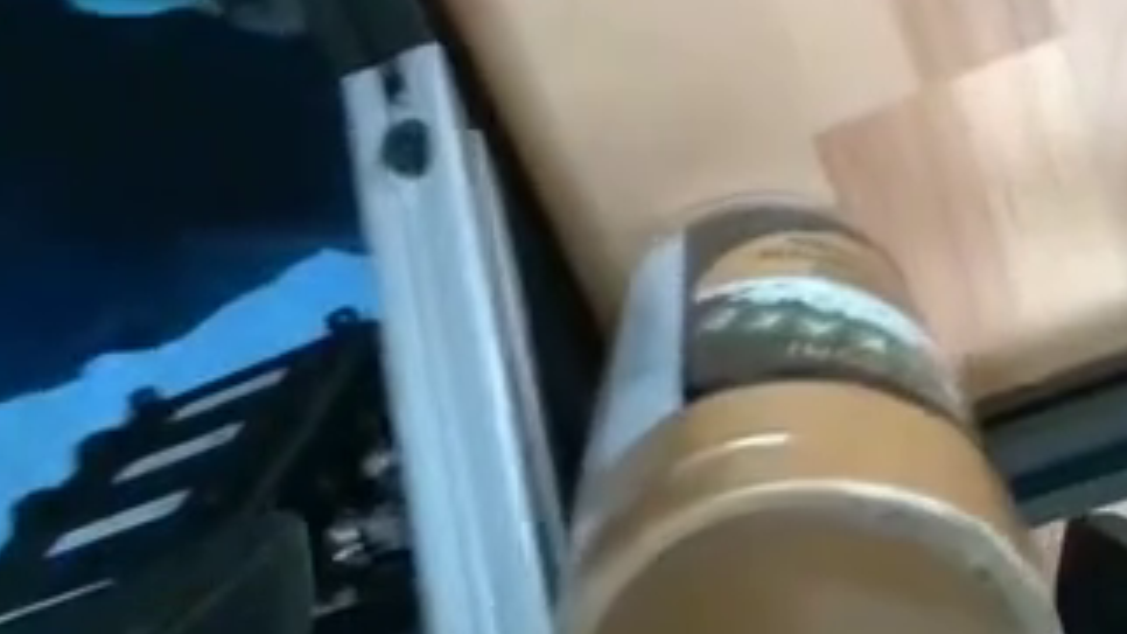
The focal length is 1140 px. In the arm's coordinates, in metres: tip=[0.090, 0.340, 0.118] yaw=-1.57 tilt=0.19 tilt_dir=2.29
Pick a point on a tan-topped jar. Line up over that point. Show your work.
Tan-topped jar: pixel (796, 628)
Going straight down, the gripper lands at: (724, 395)
Gap right in the picture ≈ 0.010 m
Gap up in the picture ≈ -0.020 m
Picture right, in the arm's axes = (cos(yaw), sin(yaw)) = (cos(-1.57), sin(-1.57)) = (0.001, -1.000)
Picture up, in the arm's axes = (-sin(yaw), cos(yaw)) = (1.000, 0.001)
Move = gap right · picture right + gap up · picture up = 0.010 · (0.001, -1.000) + (-0.020) · (1.000, 0.001) = (-0.020, -0.010) m
Goal = tip + move = (0.090, 0.340) + (-0.020, -0.010) = (0.070, 0.330) m
Length of the move = √((-0.020)² + (-0.010)²) = 0.022 m
Lined up before the move (within 0.02 m)? 0.022 ≥ 0.02, so no
